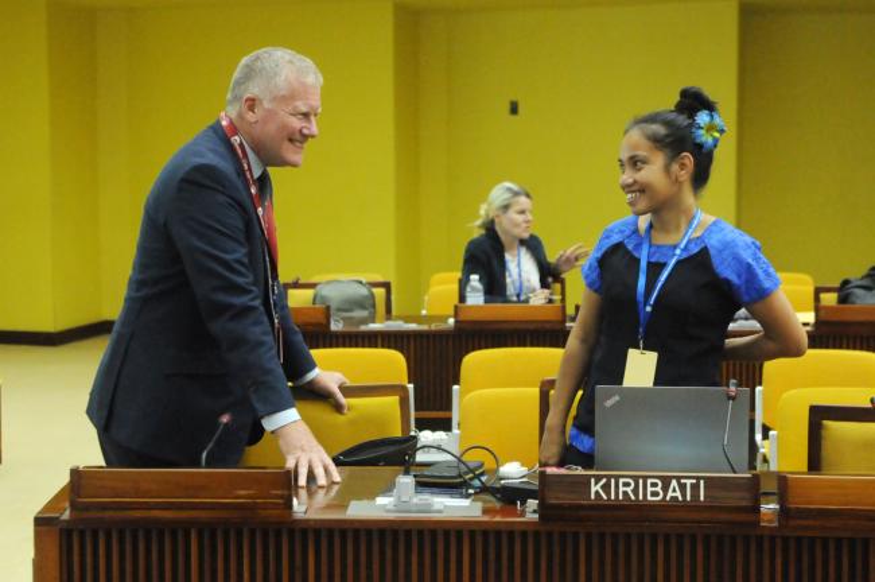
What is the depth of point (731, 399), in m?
2.678
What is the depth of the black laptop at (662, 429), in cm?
270.7
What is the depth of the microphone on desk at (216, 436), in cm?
264.9
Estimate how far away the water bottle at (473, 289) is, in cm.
724.2
